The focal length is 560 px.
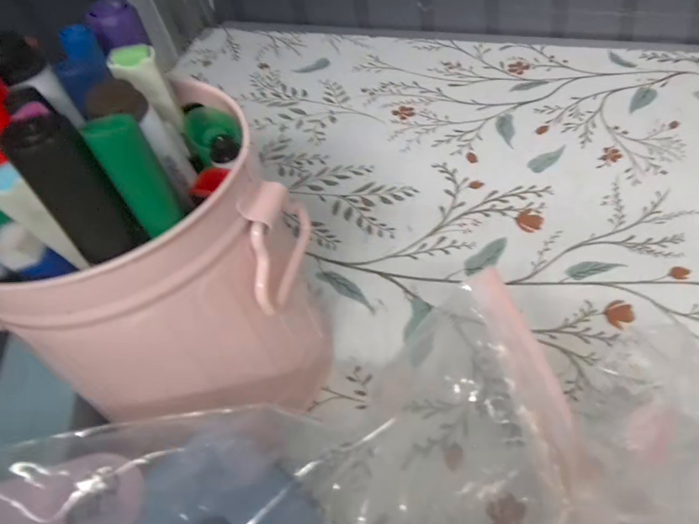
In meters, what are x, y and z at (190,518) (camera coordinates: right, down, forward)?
(-0.044, 0.074, 0.199)

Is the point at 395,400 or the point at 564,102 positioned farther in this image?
the point at 564,102

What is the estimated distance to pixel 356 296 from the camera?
302 millimetres

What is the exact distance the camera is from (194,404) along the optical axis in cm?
22.4

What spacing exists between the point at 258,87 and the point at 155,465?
0.30 m

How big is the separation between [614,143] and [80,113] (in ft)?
0.91

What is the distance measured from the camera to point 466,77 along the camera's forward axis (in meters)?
0.40

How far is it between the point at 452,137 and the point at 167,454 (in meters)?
0.24

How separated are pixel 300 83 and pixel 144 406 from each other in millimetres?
272

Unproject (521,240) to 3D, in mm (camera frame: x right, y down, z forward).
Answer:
(95, -11, 298)

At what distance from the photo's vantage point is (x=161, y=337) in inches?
7.85

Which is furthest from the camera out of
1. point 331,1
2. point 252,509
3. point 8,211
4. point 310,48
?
point 331,1

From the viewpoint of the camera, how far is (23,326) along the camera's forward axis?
0.20 meters

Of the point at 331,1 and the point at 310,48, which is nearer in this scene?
the point at 310,48

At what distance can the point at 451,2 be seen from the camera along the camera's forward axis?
1.504 feet

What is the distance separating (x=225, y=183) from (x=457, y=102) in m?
0.24

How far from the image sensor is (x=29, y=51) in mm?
190

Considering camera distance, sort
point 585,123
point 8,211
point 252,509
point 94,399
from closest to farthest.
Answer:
point 8,211 → point 252,509 → point 94,399 → point 585,123

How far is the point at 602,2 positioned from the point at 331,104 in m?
0.23

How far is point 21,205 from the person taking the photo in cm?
18.1

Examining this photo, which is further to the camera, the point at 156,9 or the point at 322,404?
the point at 156,9

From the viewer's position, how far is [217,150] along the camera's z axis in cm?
20.0

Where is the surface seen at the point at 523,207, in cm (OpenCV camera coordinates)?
(10.1, -2.9, 31.3)
